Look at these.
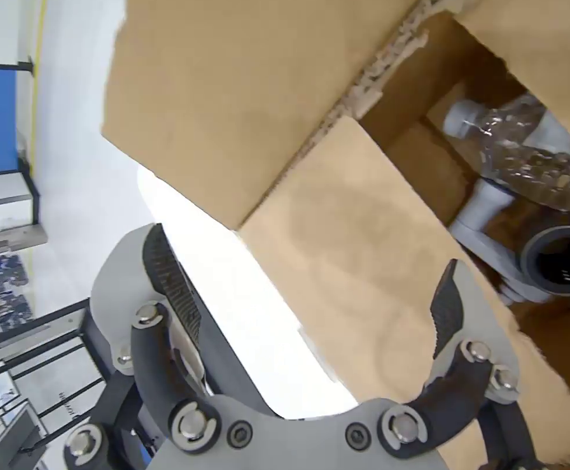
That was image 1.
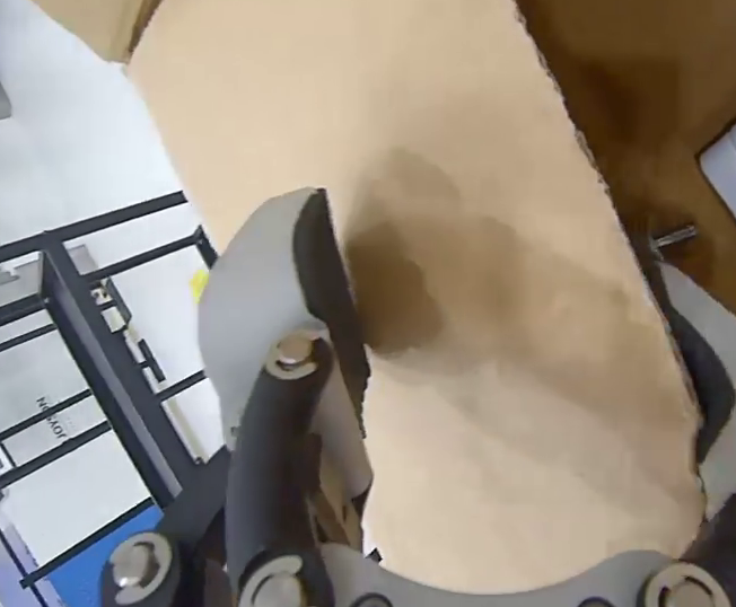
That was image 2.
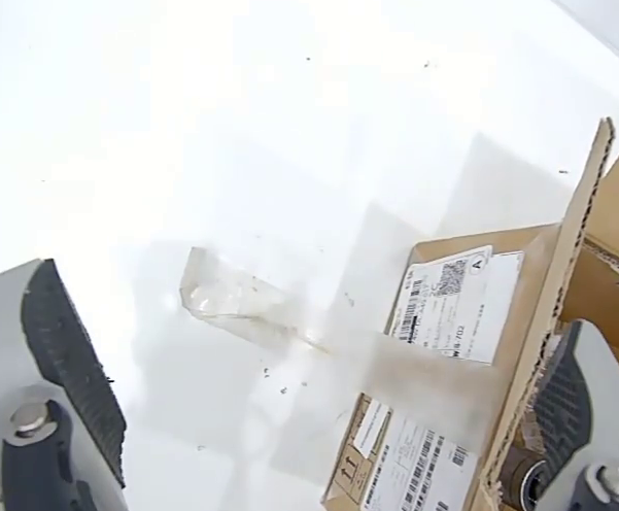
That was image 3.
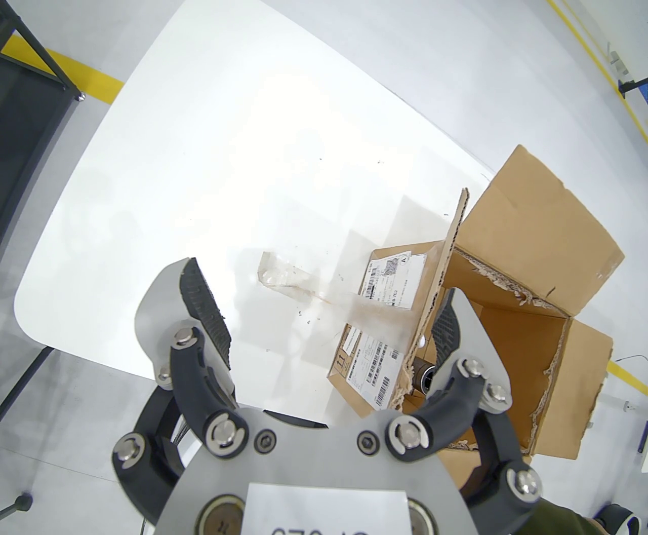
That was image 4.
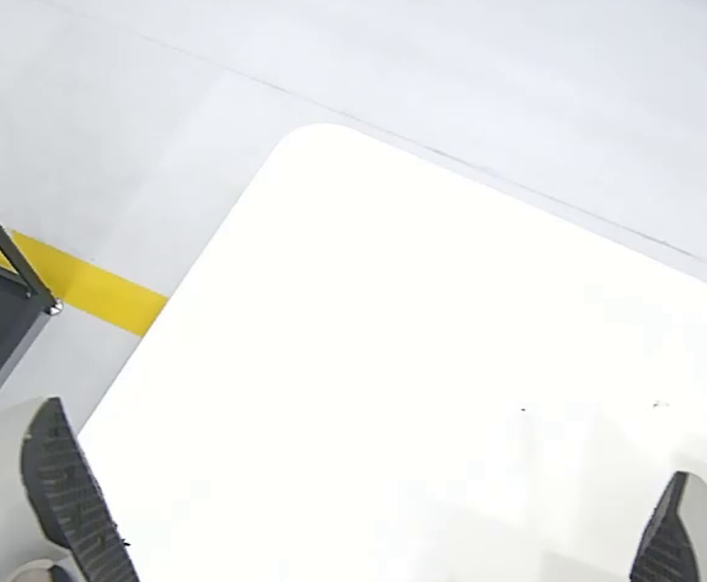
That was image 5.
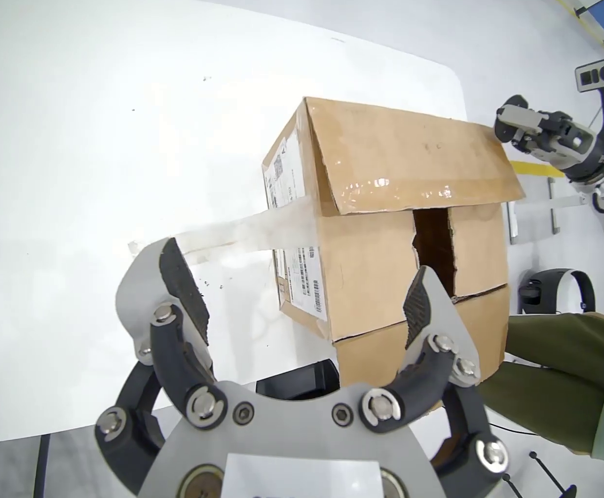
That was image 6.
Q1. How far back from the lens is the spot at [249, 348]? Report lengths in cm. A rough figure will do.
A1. 34 centimetres

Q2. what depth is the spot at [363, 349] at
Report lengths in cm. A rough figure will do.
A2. 23 centimetres

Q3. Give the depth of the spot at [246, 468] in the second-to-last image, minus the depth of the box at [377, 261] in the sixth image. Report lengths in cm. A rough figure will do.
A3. 16 centimetres

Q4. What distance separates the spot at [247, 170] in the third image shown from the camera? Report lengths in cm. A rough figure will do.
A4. 39 centimetres

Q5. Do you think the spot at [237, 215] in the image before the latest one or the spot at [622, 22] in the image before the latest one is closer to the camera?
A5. The spot at [237, 215] in the image before the latest one

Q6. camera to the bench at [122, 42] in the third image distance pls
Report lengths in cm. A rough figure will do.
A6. 36 centimetres

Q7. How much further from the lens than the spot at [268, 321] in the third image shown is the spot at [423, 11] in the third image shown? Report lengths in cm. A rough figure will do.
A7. 6 centimetres

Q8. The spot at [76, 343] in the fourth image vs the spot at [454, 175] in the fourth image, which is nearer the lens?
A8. The spot at [76, 343] in the fourth image

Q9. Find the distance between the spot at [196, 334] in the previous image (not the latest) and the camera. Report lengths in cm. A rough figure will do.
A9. 46 centimetres

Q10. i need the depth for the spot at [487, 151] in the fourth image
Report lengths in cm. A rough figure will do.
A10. 134 centimetres

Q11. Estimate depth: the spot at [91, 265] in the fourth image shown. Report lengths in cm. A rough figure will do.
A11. 30 centimetres

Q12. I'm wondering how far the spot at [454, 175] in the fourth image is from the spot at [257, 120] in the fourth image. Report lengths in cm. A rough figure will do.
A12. 40 centimetres

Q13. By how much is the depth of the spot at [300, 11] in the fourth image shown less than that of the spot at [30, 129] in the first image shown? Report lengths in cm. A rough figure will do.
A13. 181 centimetres

